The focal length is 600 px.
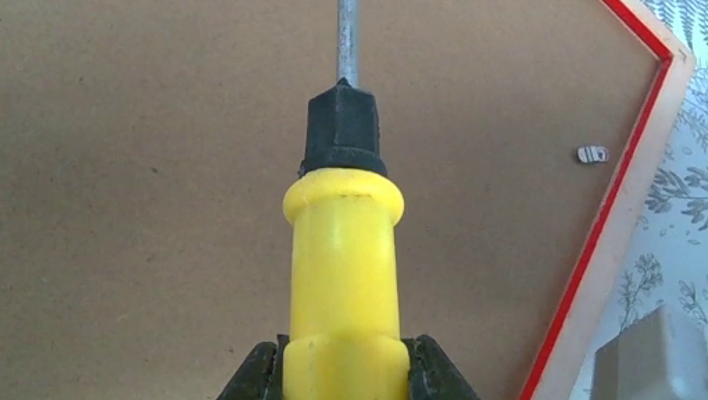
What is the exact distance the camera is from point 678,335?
0.450 ft

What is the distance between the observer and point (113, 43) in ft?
0.690

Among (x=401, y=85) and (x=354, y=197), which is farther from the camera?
(x=401, y=85)

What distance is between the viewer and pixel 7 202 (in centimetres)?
18.2

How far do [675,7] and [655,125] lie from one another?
0.124 m

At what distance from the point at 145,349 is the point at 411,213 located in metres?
0.113

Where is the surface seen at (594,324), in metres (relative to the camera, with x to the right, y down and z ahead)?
(0.105, 0.054, 0.270)

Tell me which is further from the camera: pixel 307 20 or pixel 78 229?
pixel 307 20

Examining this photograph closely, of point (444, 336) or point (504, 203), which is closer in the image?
point (444, 336)

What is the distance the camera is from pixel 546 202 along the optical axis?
279mm

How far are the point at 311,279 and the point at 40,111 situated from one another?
0.151 meters

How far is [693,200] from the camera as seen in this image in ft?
1.134

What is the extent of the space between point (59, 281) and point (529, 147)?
0.206 meters

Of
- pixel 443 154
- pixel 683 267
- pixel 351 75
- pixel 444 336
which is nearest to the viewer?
pixel 351 75

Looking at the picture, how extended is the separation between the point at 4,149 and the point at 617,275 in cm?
27.3

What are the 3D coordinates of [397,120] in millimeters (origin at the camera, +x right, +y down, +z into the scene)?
(18, -34, 255)

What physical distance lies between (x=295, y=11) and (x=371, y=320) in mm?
193

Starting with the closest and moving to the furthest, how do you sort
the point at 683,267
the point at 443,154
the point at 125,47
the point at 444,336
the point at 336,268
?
the point at 336,268 → the point at 125,47 → the point at 444,336 → the point at 443,154 → the point at 683,267

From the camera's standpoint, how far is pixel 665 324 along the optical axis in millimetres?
141

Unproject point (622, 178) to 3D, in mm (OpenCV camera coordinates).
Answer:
(133, -11, 302)

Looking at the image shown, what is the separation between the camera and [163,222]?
0.204 meters

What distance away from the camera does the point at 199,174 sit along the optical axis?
0.214 metres

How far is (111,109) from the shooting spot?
20.4 cm
